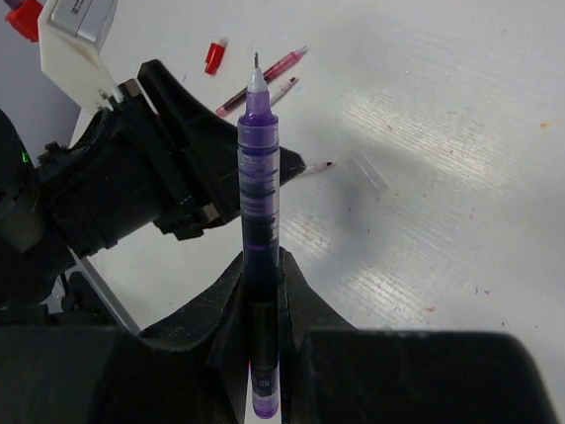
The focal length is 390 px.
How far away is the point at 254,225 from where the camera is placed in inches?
3.81

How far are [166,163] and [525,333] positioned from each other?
25.6 cm

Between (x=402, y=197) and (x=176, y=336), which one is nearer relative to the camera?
(x=176, y=336)

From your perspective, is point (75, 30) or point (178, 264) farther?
point (178, 264)

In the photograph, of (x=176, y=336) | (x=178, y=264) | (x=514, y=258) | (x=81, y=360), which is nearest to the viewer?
(x=81, y=360)

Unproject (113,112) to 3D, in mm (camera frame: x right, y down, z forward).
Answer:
(-95, -56, 216)

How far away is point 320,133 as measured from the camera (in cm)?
36.0

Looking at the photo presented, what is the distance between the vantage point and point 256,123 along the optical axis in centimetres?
8.4

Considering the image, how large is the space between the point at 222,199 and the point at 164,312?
1.010 feet

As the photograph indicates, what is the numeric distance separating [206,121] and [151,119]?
0.104 ft

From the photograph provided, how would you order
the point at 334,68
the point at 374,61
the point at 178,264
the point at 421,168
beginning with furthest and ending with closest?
the point at 178,264 → the point at 334,68 → the point at 374,61 → the point at 421,168

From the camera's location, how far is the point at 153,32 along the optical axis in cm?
52.0

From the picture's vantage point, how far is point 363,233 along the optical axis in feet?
1.087

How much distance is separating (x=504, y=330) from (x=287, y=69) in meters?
0.293

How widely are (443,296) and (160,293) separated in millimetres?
336

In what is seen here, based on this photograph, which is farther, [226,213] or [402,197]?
[402,197]

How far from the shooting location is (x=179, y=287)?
464 millimetres

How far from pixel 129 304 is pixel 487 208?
0.448 meters

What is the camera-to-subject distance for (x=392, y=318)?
12.32 inches

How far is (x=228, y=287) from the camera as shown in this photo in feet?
0.337

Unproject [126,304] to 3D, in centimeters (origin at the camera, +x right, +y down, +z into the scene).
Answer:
(-21.2, 12.6, 52.5)

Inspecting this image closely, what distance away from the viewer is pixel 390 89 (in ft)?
1.062

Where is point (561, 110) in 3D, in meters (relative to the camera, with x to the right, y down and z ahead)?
(0.184, -0.067, 0.255)
